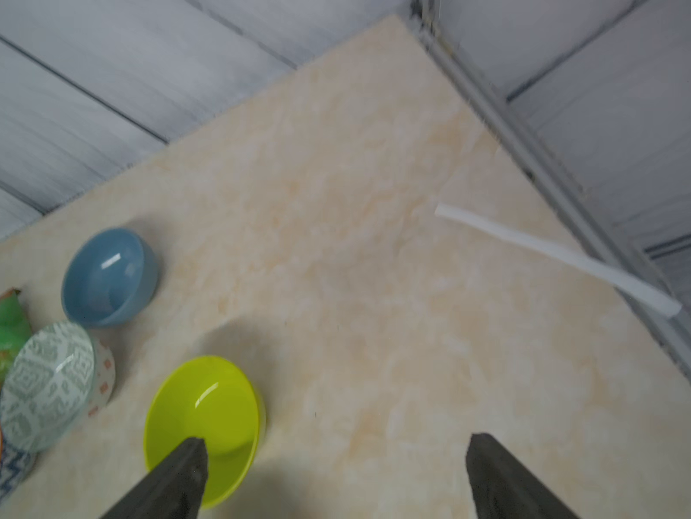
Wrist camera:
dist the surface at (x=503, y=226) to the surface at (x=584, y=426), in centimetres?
My estimate is 16.9 centimetres.
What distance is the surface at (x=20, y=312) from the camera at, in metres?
The surface at (x=20, y=312) sits about 0.359 metres away.
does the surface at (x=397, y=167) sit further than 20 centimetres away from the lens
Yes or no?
yes
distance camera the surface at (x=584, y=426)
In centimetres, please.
About 23.3 centimetres from the camera.
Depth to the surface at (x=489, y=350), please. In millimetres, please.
It's roughly 263 millimetres from the lens.
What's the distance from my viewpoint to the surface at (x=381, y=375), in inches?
About 10.7 inches from the camera.
